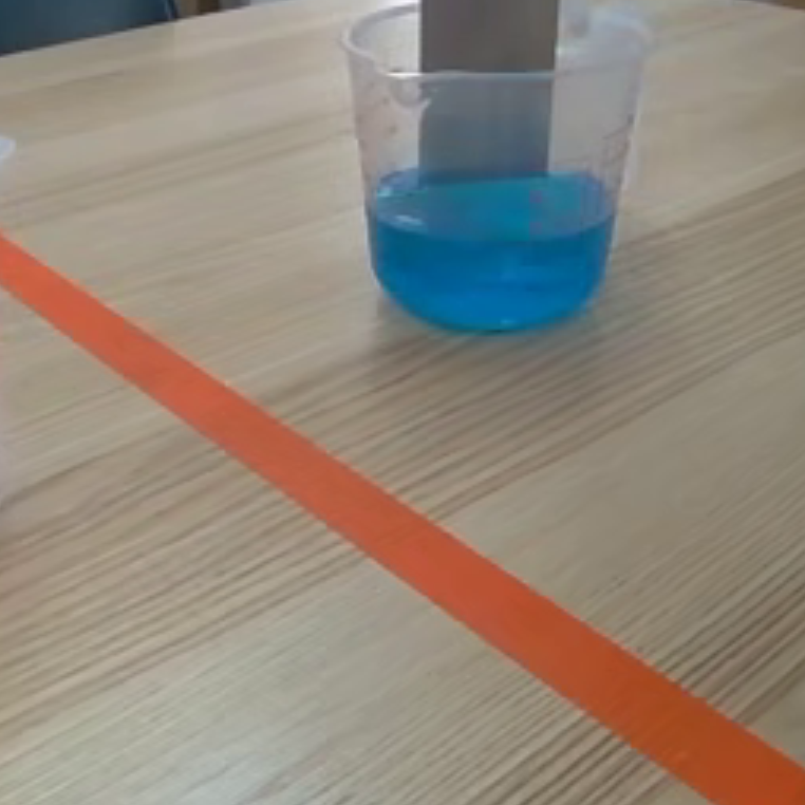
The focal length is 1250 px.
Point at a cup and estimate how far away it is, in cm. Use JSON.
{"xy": [492, 172], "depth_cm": 35.5}
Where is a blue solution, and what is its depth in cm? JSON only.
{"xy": [486, 258], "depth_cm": 37.0}
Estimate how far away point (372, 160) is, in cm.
37.8
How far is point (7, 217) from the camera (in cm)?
48.6
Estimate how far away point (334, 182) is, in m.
0.51
